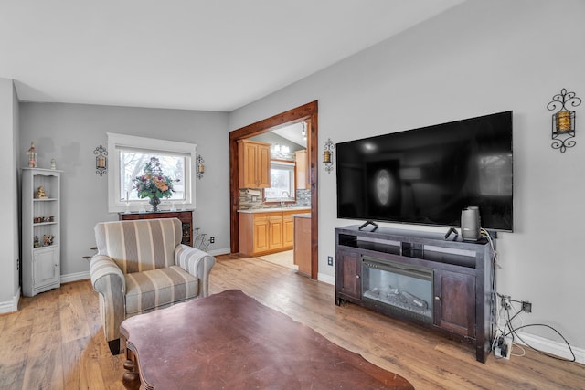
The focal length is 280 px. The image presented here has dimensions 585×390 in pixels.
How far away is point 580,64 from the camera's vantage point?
1920mm

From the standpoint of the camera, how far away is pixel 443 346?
216 cm

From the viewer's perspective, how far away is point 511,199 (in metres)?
2.05

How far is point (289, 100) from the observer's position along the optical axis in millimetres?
4172

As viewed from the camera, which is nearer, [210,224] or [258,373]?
[258,373]

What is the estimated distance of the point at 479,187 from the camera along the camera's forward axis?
7.23ft

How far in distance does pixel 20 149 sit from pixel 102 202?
1.12 m

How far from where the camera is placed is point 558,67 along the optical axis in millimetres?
1997

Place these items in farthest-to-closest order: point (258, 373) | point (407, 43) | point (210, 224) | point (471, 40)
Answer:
point (210, 224) > point (407, 43) > point (471, 40) > point (258, 373)

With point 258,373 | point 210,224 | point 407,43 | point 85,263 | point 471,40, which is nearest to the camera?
point 258,373

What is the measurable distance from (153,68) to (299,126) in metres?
3.51

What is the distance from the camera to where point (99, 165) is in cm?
409

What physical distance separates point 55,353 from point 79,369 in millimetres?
387

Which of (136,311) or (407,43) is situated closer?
(136,311)

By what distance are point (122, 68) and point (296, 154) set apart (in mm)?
4250

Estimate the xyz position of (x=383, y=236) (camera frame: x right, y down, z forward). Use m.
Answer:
(0.83, 0.38, 2.56)

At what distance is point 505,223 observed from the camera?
2084mm

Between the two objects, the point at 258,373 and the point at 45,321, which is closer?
the point at 258,373

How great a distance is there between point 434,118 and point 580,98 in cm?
96

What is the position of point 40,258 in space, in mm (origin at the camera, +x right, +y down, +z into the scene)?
(-3082, 783, 3418)

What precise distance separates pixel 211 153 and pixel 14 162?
277 centimetres

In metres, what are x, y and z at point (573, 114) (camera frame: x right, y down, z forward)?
(1.95, -0.56, 1.94)

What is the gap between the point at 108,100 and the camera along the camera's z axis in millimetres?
3988
